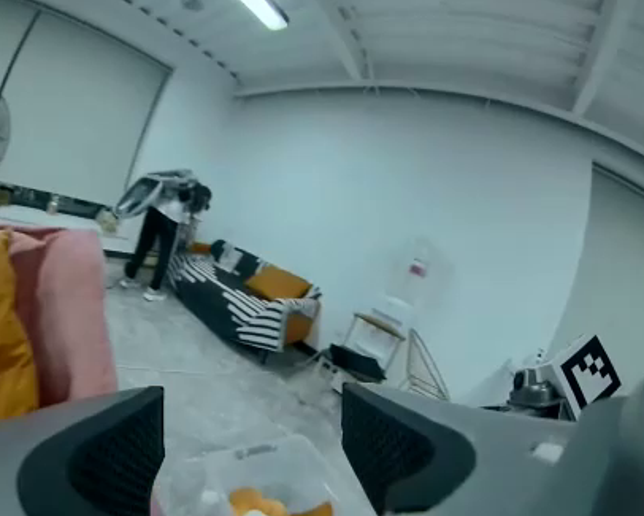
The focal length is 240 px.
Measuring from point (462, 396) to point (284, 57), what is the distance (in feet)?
12.066

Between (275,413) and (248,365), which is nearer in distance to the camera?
(275,413)

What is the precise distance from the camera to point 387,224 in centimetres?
209.7

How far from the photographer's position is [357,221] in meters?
2.214

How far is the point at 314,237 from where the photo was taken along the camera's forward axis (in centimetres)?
237.3

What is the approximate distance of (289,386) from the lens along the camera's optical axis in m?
1.633

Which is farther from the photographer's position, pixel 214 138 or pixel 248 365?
pixel 214 138

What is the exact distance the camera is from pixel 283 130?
8.755 feet

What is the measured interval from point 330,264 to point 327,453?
5.019 ft

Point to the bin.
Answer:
(278, 469)

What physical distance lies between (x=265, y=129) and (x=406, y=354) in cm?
287.5

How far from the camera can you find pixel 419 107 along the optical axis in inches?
80.99

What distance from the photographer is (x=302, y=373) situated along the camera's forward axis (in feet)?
6.165

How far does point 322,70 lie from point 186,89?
5.583 feet

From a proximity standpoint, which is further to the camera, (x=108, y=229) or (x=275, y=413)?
(x=108, y=229)

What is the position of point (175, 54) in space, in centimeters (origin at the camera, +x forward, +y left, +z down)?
(204.2, 161.1, -252.7)

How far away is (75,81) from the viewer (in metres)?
1.337

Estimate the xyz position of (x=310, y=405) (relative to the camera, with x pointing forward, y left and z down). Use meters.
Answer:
(1.522, 0.045, 1.022)
